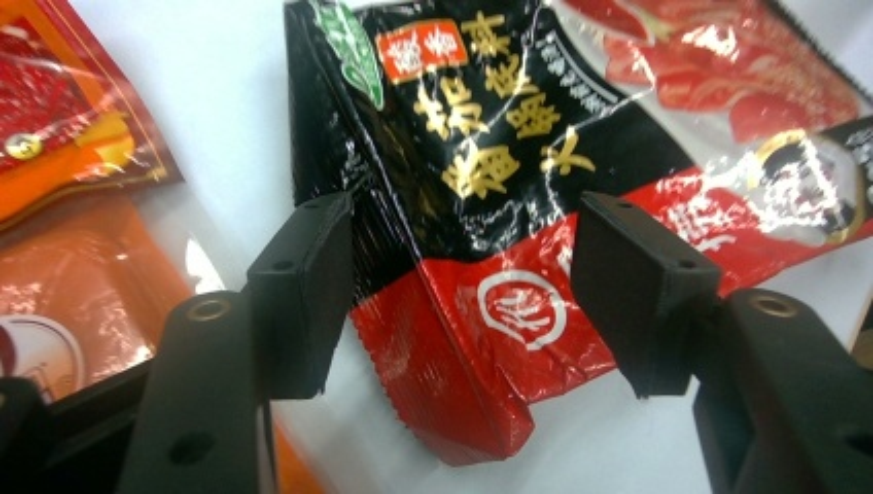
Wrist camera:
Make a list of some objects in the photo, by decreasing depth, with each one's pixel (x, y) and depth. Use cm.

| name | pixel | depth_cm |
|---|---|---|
| black and red snack packet | [468, 136] | 14.9 |
| orange plastic packet | [71, 122] | 14.1 |
| orange plastic packet | [87, 295] | 11.5 |

